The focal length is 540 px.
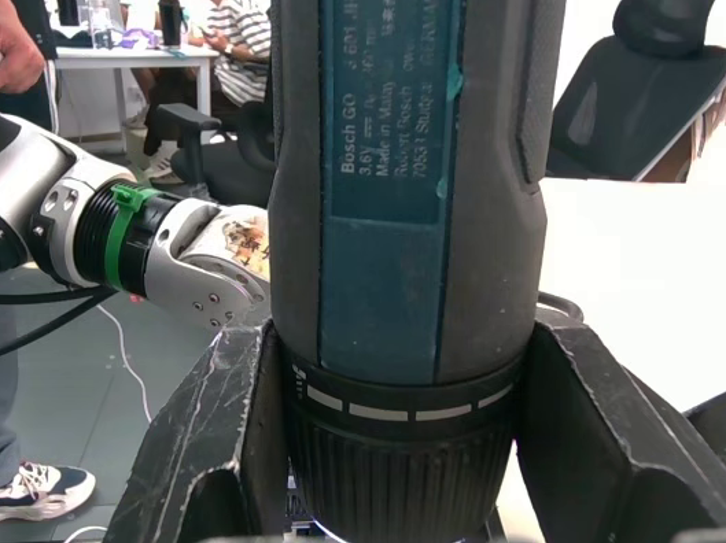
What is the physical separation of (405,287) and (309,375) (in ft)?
0.063

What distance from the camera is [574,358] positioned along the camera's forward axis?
0.069m

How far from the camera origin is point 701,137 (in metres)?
1.062

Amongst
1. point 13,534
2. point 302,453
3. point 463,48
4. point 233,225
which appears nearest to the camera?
point 463,48

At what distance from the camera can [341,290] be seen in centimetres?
6.6

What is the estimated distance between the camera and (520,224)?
65 mm

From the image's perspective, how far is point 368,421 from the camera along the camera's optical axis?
2.82 inches

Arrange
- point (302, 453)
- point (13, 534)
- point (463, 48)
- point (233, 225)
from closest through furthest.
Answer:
point (463, 48) → point (302, 453) → point (233, 225) → point (13, 534)

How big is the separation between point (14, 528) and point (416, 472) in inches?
46.04

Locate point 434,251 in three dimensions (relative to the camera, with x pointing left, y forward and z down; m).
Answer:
(-0.008, 0.063, -0.002)

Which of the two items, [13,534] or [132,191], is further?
[13,534]

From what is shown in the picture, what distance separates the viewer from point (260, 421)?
0.064 metres

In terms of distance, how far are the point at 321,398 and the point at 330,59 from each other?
0.043 metres

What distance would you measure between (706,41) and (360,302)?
1310 millimetres

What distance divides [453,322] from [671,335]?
1.240 ft

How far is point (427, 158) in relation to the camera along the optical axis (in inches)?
2.36

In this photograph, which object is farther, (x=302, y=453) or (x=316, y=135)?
(x=302, y=453)

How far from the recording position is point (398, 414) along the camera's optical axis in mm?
70

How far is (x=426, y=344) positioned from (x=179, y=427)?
3.0 cm

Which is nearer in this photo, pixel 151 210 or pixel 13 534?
pixel 151 210

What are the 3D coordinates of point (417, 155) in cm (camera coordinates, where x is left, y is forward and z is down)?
(-0.6, 6.0, -1.3)

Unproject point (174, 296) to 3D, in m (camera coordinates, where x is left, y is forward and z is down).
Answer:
(0.089, 0.256, 0.012)

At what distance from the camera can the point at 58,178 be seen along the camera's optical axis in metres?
0.269
